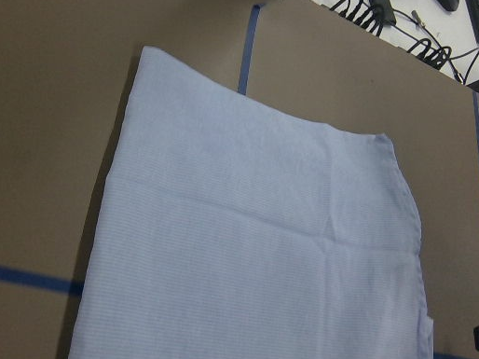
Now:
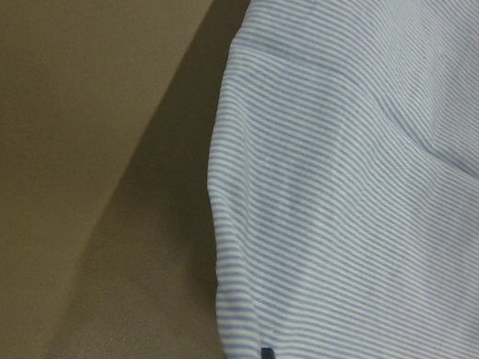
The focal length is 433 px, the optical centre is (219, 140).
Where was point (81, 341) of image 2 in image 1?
out of view
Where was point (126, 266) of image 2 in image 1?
out of view
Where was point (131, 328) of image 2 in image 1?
out of view
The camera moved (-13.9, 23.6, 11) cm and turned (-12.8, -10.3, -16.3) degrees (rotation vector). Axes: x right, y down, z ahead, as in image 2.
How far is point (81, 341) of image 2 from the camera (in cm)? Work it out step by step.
Same point in image 1: out of view, so can't triangulate
Estimated depth ≈ 17.6 cm
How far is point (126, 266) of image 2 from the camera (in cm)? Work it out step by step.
Same point in image 1: out of view, so can't triangulate
Estimated depth ≈ 18.2 cm
